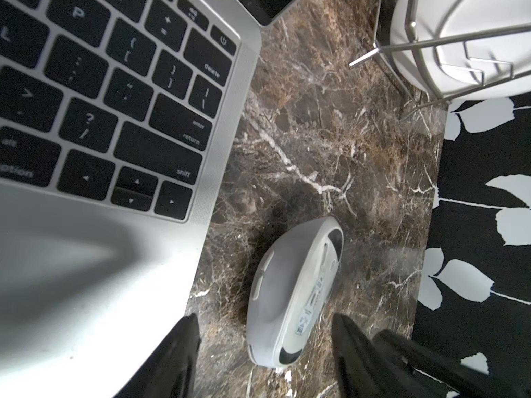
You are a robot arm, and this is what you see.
(1) To move away from the laptop, should the gripper go up or down in the image?
Solution: down
(2) In the image, does the white wireless mouse appear up or down from the laptop?
Solution: down
(3) In this image, would the laptop be right or left of the white wireless mouse?
Solution: left
(4) The white wireless mouse stays put; to reach it, must the laptop move farther from the camera or closer to it?
Solution: farther
